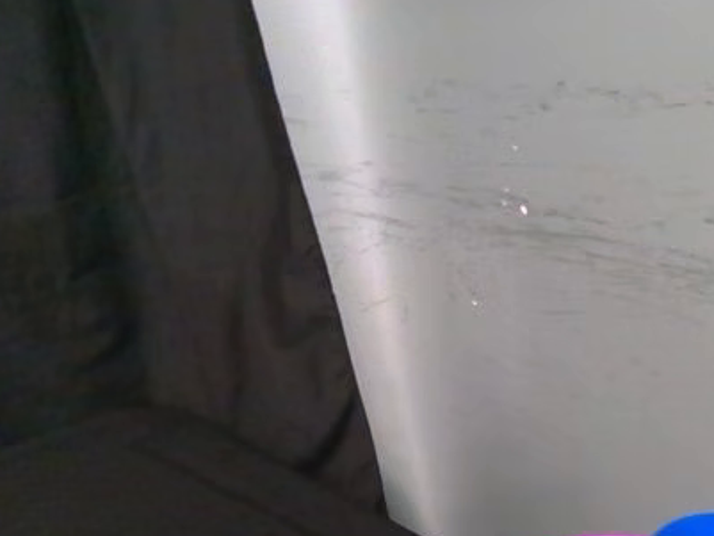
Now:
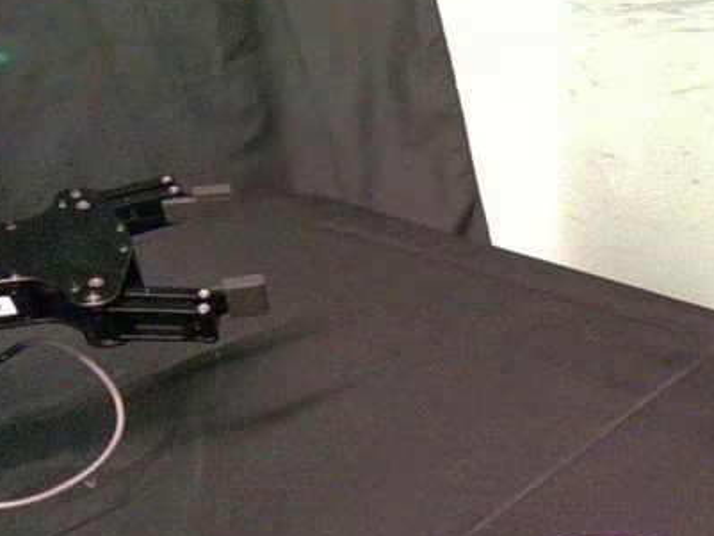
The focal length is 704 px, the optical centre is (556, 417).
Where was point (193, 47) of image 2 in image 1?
[35, 267]
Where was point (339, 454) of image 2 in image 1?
out of view
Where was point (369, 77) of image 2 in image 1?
[238, 285]
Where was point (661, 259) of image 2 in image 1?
[545, 464]
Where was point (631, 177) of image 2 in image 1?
[512, 384]
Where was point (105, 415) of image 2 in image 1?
out of view
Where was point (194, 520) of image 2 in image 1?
out of view
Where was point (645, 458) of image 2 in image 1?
out of view
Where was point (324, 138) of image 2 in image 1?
[188, 344]
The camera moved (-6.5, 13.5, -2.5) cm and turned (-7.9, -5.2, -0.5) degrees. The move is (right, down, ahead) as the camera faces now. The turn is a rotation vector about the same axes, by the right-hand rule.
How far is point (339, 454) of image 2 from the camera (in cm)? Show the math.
In image 1: out of view, so can't triangulate
Depth ≈ 36.9 cm
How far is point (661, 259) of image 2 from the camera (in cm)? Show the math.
In image 1: (545, 464)
Lens distortion: small
Without the rotation = (545, 464) rotated by (7.9, 5.2, 0.5) degrees = (609, 367)
Parallax in y = 367 − 259 = 108 px
Pixels from centre = 367 − 417 = -50 px
Depth = (focal length × move down − pixels from centre × move ahead) ÷ parallax = (704 × 13.5 − (-50) × (-2.5)) ÷ 108 = (9504 − 125) ÷ 108 = 9379 ÷ 108 = 86.8 cm
